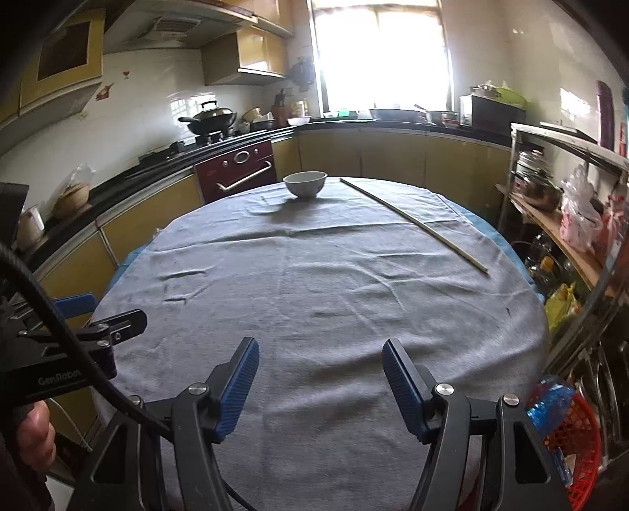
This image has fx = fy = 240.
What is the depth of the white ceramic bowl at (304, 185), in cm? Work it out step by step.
Physical size ≈ 10.0 cm
Edge pixels: (285, 184), (324, 184)
Apparent size = 324 − 285 = 39 px
Distance = focal length × physical size / apparent size = 240 × 10.0 / 39 = 61.5 cm
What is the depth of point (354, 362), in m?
0.231
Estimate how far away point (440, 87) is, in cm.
136.2
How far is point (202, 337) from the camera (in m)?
0.274
